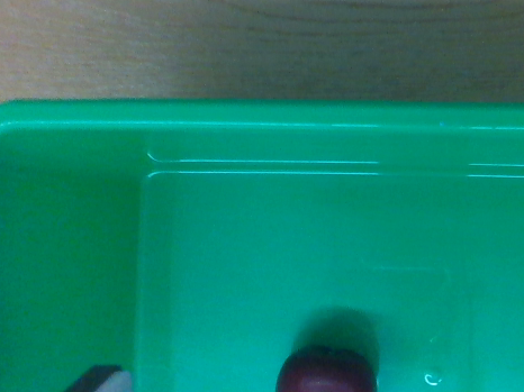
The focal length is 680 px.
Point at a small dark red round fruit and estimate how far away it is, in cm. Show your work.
Pixel: (315, 368)
Endpoints: (281, 369), (371, 369)
Size in pixels = 371 - 281 = 90 px
Actual size ≈ 4.6 cm
Depth = focal length * actual size / size in pixels = 680 * 4.6 / 90 = 34.8 cm
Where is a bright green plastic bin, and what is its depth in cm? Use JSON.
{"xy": [509, 245], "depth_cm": 37.4}
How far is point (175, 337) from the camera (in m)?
0.385
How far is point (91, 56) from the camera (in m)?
0.392
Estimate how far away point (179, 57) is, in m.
0.390
